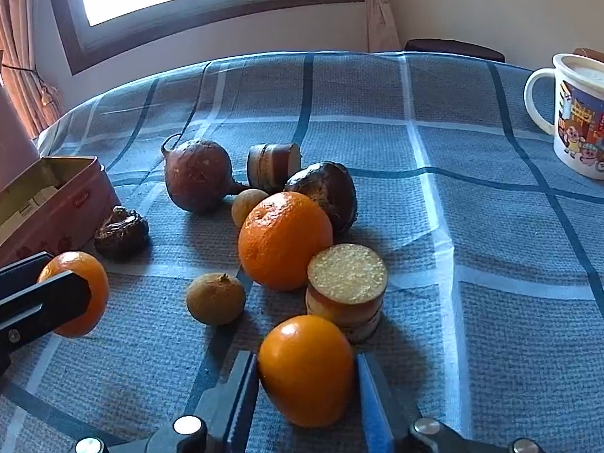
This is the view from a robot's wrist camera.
true width of the small tan round fruit at (215,295) = 2.7 centimeters
the small tan round fruit at (215,295) camera depth = 14.6 centimeters
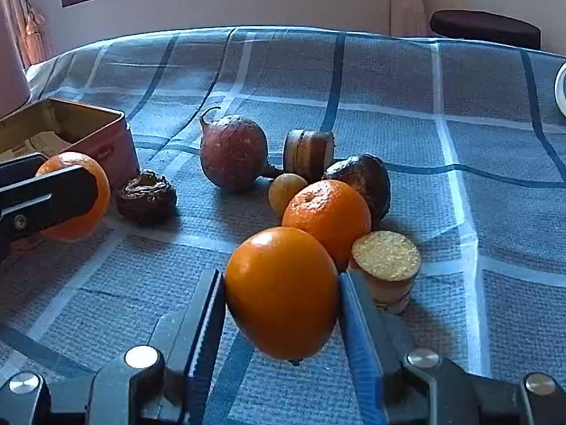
true width of the big orange at (282,279) = 3.2 centimeters
the big orange at (282,279) camera depth = 10.7 centimeters
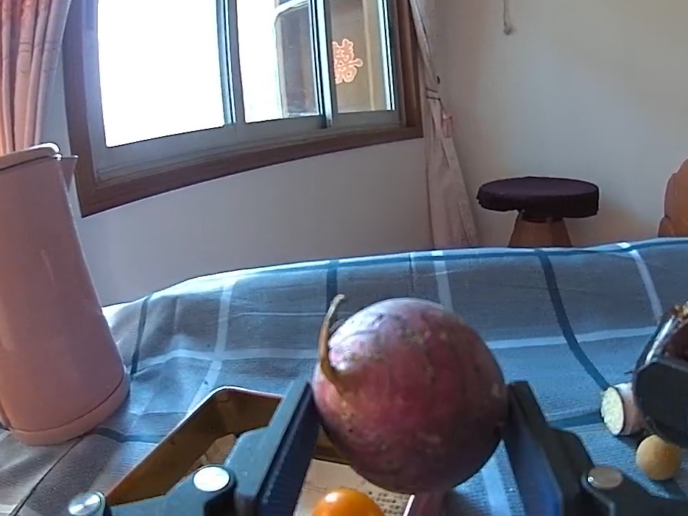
true width of the reddish-purple round fruit at (411,397) = 4.6 centimeters
the kettle at (47,363) camera depth = 26.6 centimeters
